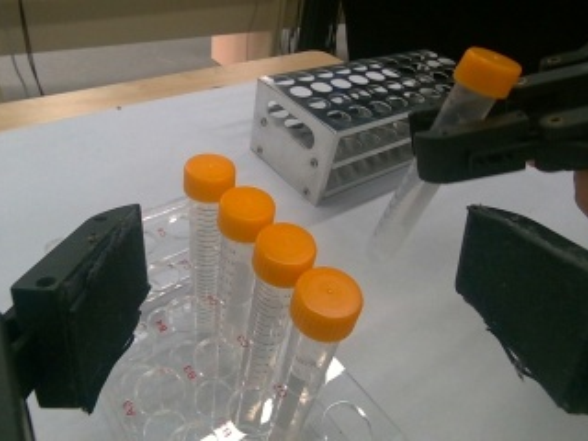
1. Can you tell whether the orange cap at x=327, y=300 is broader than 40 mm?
No
